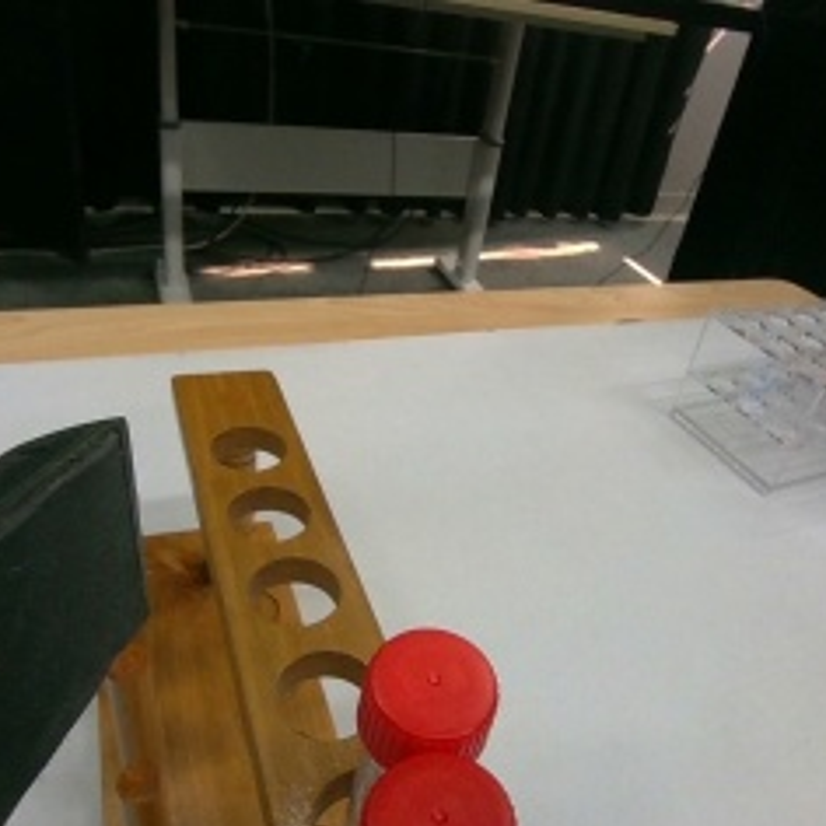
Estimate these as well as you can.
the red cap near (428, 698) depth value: 11.4 cm
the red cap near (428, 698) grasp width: 2.0 cm
